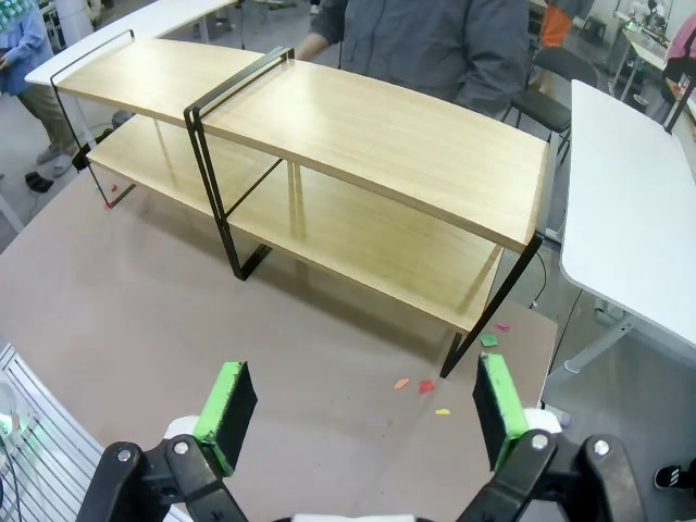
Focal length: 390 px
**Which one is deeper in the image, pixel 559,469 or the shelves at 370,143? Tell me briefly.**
I'd go with the shelves at 370,143.

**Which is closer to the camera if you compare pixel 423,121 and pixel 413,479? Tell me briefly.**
Going with pixel 423,121.

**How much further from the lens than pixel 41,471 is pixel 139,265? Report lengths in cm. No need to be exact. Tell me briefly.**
26cm.

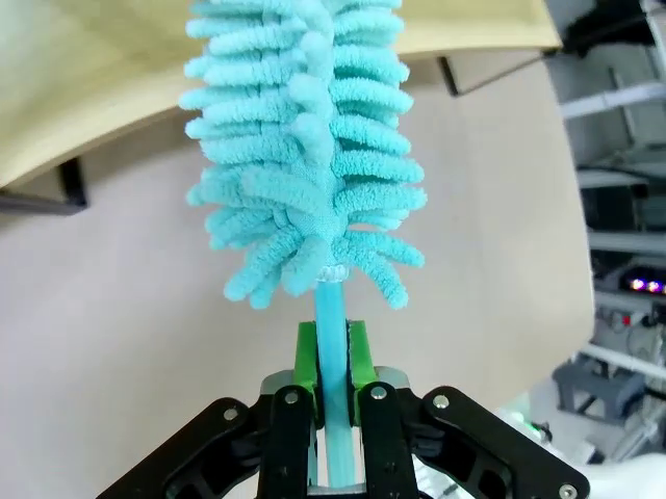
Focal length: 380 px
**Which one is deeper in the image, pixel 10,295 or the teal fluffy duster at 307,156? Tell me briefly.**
I'd go with pixel 10,295.

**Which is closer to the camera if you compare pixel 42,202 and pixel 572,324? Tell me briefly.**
Going with pixel 42,202.

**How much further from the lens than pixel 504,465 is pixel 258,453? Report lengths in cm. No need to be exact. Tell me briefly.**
2cm.

